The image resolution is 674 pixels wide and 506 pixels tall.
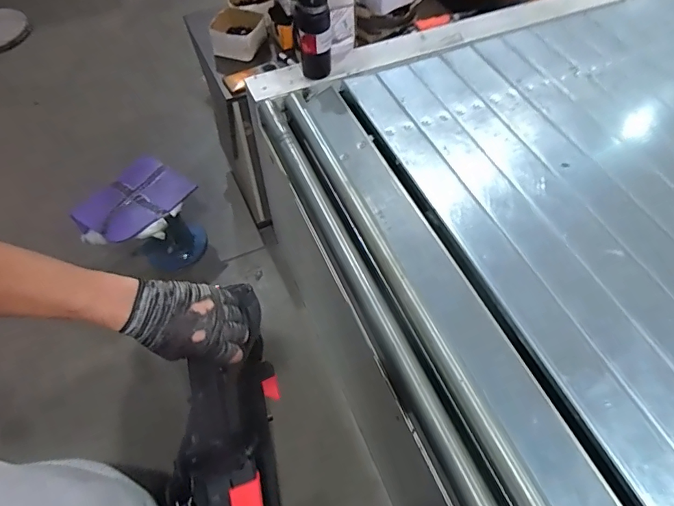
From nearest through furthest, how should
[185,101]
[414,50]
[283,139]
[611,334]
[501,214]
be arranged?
[611,334] < [501,214] < [283,139] < [414,50] < [185,101]

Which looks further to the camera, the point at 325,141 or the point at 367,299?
the point at 325,141

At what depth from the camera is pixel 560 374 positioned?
75.3 centimetres

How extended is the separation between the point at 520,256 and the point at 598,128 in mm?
448

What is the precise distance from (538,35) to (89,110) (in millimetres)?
1747

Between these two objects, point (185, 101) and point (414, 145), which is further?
point (185, 101)

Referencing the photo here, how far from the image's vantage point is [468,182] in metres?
0.99

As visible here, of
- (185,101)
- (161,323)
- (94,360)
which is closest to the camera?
(161,323)

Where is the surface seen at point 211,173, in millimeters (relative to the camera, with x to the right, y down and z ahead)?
(-524, -330, 1864)

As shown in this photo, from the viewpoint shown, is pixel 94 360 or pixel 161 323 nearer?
pixel 161 323

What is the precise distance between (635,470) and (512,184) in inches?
22.83

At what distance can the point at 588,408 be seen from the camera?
2.339ft

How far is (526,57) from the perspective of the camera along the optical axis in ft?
3.98

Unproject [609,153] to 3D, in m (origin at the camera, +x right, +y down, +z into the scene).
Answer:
(0.623, -0.228, 1.024)

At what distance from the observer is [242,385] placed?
970 mm

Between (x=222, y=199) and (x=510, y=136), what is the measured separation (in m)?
1.15

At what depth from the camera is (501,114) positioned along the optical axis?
3.663 ft

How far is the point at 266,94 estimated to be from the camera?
1155 millimetres

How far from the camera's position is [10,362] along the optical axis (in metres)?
1.47

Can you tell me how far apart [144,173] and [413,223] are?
3.288 ft

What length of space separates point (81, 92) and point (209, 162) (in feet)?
2.09

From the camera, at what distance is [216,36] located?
129.1cm

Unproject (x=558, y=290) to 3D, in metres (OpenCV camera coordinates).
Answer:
(0.411, 0.069, 0.830)
